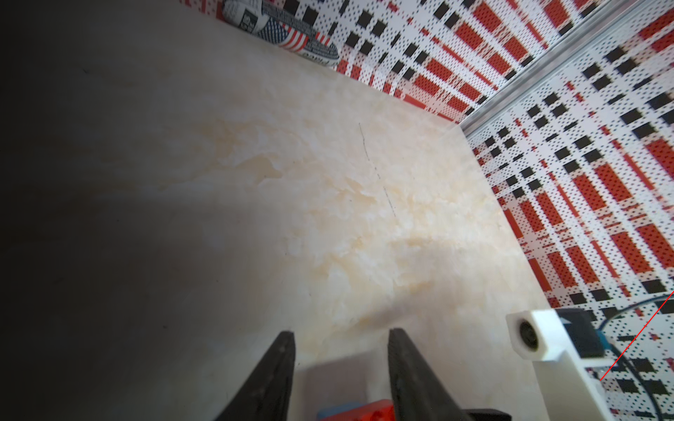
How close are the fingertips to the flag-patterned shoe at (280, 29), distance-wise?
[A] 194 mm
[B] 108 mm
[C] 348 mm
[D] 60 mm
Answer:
C
